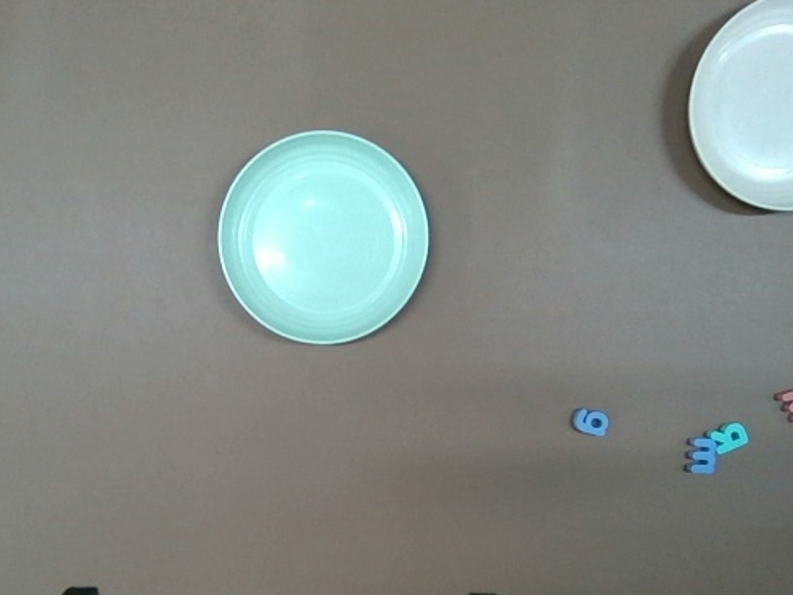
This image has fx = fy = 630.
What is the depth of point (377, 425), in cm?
63.8
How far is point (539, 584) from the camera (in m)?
0.659
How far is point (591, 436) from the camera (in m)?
0.641
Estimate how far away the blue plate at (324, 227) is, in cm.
59.1
